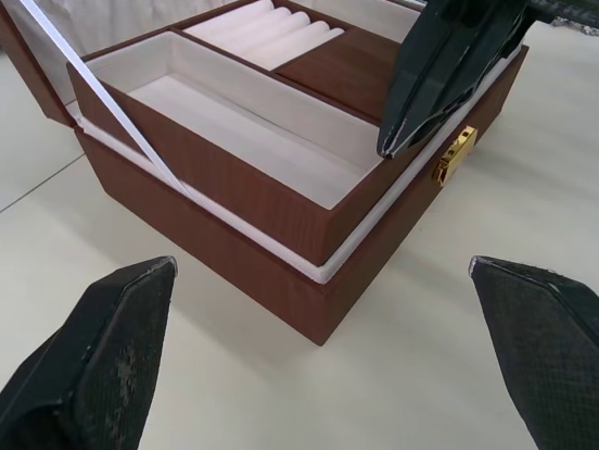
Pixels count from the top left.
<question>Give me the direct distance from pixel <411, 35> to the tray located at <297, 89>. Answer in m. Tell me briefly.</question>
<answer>Estimated: 0.073 meters.</answer>
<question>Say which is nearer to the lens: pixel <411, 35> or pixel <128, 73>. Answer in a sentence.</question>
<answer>Pixel <411, 35> sits closer.</answer>
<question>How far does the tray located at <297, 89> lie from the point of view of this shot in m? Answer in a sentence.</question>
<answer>The camera is 0.223 meters from the tray located at <297, 89>.</answer>
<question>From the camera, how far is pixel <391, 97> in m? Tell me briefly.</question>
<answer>Depth: 0.165 meters.</answer>
